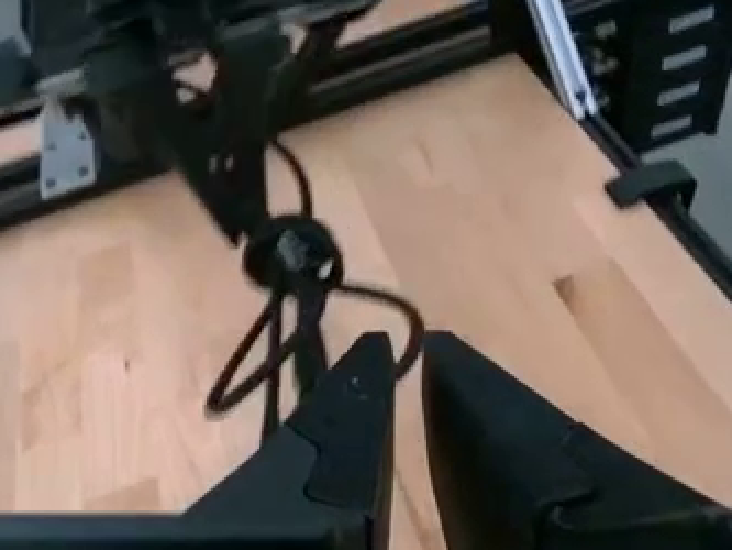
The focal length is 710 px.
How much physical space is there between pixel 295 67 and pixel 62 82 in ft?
1.188

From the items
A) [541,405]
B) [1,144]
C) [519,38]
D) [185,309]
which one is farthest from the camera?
[1,144]

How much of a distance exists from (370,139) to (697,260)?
0.277 meters

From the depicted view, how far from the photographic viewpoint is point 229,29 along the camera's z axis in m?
0.277

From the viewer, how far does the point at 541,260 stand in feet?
1.630

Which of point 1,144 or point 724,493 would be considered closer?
point 724,493

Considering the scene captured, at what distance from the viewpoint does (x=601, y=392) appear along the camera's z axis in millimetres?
427

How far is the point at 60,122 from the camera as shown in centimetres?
66.5

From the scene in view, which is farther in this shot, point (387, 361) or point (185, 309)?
point (185, 309)

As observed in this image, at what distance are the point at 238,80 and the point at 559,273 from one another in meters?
0.287

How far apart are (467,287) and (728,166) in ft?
4.589

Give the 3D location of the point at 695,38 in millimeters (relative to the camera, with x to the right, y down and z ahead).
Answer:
(321, -230, 686)

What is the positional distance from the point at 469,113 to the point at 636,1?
200 millimetres

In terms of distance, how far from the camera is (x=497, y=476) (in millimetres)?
77

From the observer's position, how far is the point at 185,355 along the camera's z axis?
50.2cm

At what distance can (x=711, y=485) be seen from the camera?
0.384m

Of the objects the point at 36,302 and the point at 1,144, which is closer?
the point at 36,302

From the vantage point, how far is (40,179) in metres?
0.635

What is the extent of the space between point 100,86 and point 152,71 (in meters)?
0.020

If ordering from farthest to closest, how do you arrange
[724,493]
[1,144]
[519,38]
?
[1,144] > [519,38] > [724,493]

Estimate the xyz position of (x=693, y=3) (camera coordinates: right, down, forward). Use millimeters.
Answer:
(308, -255, 661)

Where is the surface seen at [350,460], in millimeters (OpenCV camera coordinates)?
(-1, 17, 66)

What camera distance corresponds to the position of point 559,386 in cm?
43.5
